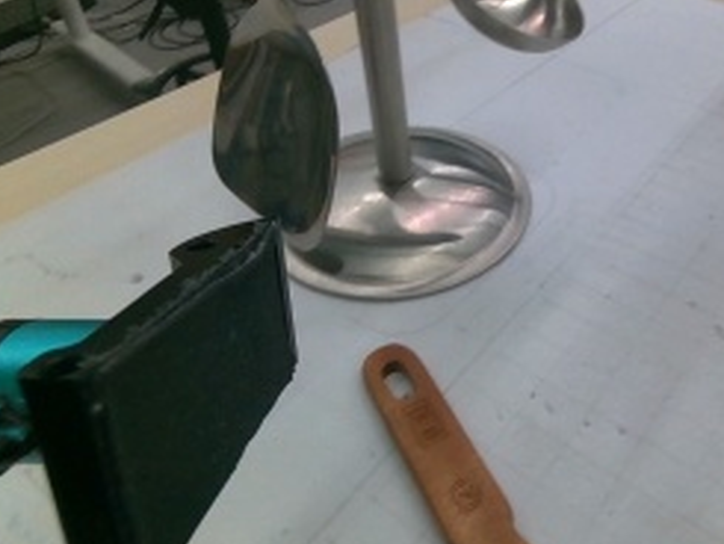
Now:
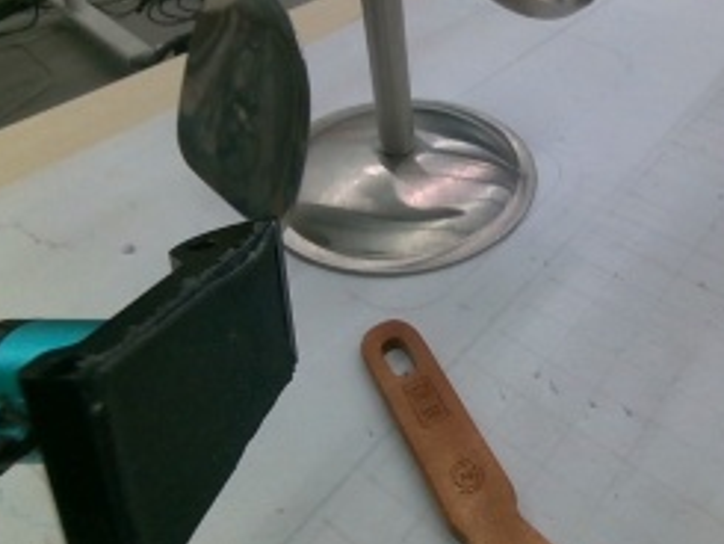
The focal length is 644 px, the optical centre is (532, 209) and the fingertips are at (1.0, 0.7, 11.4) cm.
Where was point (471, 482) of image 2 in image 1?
[469, 501]
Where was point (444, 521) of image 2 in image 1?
[444, 540]
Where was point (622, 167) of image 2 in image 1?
[614, 189]
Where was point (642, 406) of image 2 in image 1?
[635, 424]
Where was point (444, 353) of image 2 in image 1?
[442, 375]
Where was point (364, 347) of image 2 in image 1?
[365, 371]
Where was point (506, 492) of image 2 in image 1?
[504, 510]
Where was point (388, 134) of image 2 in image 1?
[386, 161]
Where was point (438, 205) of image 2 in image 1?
[436, 230]
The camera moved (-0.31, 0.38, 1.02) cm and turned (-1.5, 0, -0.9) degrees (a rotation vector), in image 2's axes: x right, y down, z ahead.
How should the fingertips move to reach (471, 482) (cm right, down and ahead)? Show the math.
In image 1: (469, 501)
Lens distortion: small
Corrected for the turn = (469, 501) rotated by (1.5, 0, 0.9) degrees = (465, 480)
Shift in x = 465 - 471 = -6 px, too small to triangulate
Estimated depth ≈ 21.8 cm
Right of the camera = (x - centre x) · depth / focal length = (471 - 532) · 21.8 / 644 = -2.1 cm
Down from the camera = (y - centre y) · depth / focal length = (482 - 209) · 21.8 / 644 = 9.2 cm
Offset = (right, down, depth) - fingertips = (-2.1, 9.2, 21.8) - (1.0, 0.7, 11.4) = (-3.1, 8.5, 10.4) cm
If I closed now, would that point be between the fingertips? no
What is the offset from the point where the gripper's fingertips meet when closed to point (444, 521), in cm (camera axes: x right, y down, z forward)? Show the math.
In image 1: (444, 540)
Lens distortion: small
Corrected for the turn = (444, 540) rotated by (1.5, 0, 0.9) degrees = (440, 518)
Shift in x = 440 - 444 = -4 px, too small to triangulate
Estimated depth ≈ 21.6 cm
Right of the camera = (x - centre x) · depth / focal length = (444 - 532) · 21.6 / 644 = -3.0 cm
Down from the camera = (y - centre y) · depth / focal length = (521 - 209) · 21.6 / 644 = 10.5 cm
Offset = (right, down, depth) - fingertips = (-3.0, 10.5, 21.6) - (1.0, 0.7, 11.4) = (-4.0, 9.8, 10.2) cm
If I closed now, would that point be between the fingertips? no
